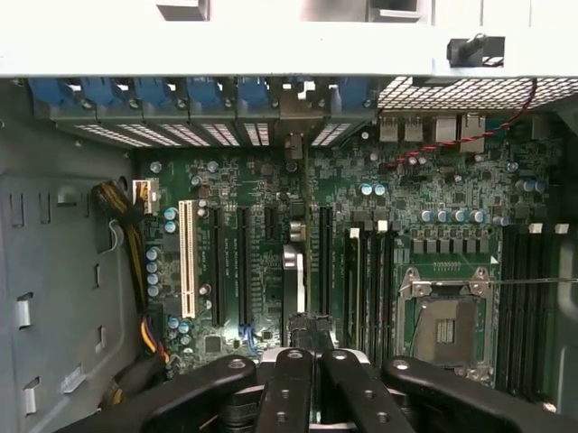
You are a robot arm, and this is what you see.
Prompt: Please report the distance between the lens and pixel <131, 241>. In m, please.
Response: 0.25 metres.

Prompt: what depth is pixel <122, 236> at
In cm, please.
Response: 22 centimetres.

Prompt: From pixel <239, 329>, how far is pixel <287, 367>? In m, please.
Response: 0.18 metres.

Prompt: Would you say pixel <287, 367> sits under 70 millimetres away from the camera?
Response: No.

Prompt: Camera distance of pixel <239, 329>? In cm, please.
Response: 27 centimetres.

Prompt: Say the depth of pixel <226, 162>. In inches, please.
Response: 10 inches.

